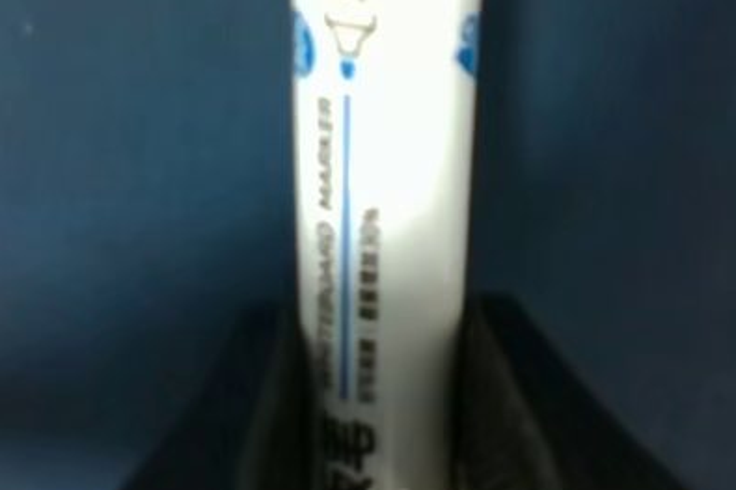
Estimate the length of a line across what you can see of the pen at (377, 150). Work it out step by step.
Actual span ≈ 1.6 cm
Edges: (295, 150), (472, 150)
Apparent span = 472 − 295 = 177 px
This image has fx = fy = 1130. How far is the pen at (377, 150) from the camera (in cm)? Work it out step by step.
Distance = focal length × actual span ÷ apparent span = 1130 × 1.6 ÷ 177 = 10.2 cm
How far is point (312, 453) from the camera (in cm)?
9.0
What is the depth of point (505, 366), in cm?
9.5
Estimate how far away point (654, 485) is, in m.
0.079
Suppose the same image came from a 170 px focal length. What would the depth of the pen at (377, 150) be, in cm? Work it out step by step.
Distance = focal length × actual span ÷ apparent span = 170 × 1.6 ÷ 177 = 1.5 cm
